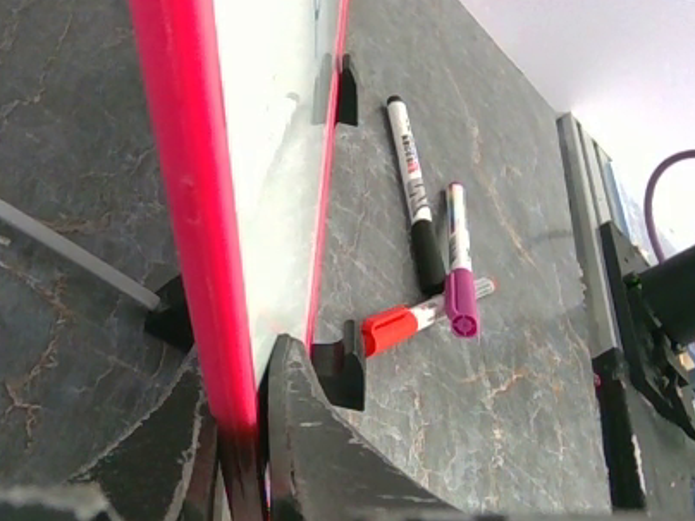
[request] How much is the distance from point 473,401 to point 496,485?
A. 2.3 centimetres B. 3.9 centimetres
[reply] B.
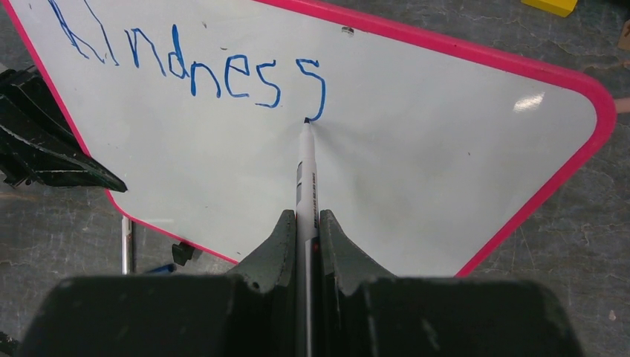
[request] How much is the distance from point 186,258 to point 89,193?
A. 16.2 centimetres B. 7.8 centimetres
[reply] A.
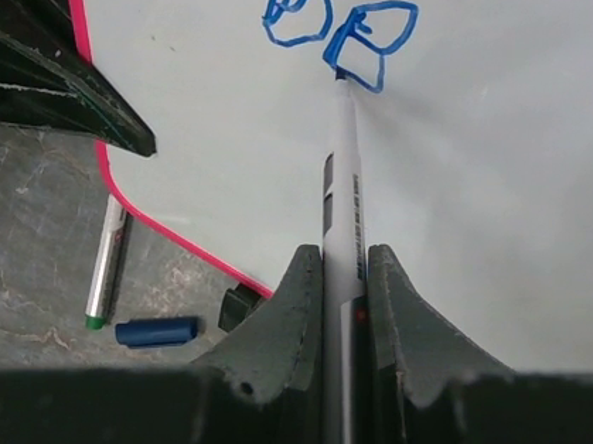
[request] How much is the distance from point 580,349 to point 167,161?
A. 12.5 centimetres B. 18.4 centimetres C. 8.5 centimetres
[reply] B.
